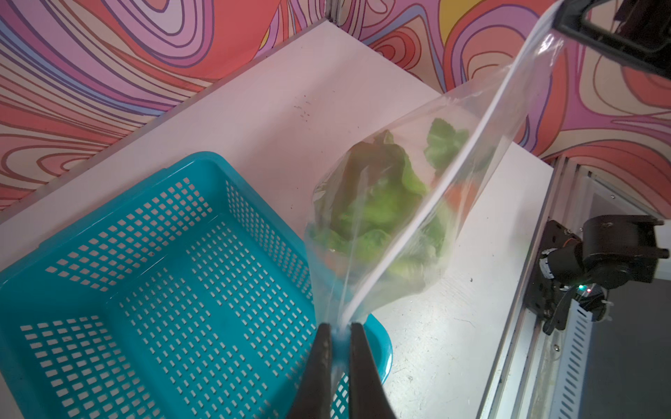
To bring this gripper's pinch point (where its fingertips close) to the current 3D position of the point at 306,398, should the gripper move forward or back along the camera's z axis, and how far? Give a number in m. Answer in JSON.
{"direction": "back", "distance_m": 0.033}

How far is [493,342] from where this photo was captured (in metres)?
0.38

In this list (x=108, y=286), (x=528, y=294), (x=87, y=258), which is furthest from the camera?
(x=528, y=294)

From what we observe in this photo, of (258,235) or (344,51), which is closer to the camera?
(258,235)

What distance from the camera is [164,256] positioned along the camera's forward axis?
0.36m

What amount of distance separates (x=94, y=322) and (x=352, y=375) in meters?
0.40

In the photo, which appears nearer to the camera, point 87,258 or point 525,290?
point 87,258

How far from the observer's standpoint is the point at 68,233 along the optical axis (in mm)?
258

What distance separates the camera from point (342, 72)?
59.4 centimetres

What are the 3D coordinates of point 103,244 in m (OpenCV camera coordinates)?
(-0.284, 0.045, 0.284)

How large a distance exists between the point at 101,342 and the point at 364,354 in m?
0.38

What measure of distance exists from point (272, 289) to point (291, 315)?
0.153 ft

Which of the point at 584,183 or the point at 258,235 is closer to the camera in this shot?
the point at 258,235

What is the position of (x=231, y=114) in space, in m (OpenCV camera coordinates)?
(-0.222, -0.178, 0.492)

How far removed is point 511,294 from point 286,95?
0.59 meters

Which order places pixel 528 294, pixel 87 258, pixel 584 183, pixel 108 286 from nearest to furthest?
pixel 87 258
pixel 108 286
pixel 528 294
pixel 584 183

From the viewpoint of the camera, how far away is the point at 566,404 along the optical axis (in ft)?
1.17

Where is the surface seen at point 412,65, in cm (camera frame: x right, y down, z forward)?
(21.7, -37.9, 67.8)

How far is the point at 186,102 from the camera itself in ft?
1.65

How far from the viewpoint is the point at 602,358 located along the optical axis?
1.287 feet

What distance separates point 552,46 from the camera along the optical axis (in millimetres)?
170

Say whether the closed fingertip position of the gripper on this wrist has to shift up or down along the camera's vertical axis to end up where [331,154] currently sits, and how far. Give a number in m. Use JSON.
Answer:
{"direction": "up", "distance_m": 0.150}

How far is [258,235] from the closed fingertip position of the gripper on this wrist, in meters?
0.28

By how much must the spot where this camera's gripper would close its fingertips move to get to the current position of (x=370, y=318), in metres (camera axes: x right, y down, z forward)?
(0.039, 0.070, 0.175)

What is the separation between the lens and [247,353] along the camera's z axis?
0.32 metres

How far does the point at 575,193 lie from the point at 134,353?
86.9cm
